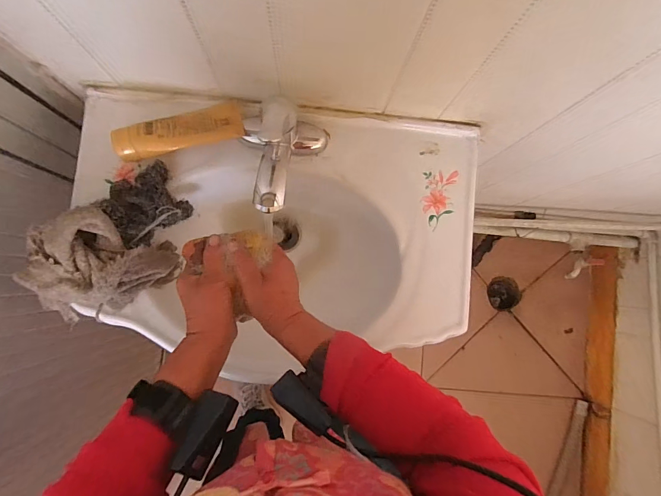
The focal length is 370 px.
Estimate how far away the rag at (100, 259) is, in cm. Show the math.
Edges: (42, 305), (169, 241)
True size ≈ 19.8 cm
Size in pixels = √((169 − 42)² + (305 − 241)²) = 142 px
Distance from the camera = focal length × true size / size in pixels = 370 × 19.8 / 142 = 51.6 cm
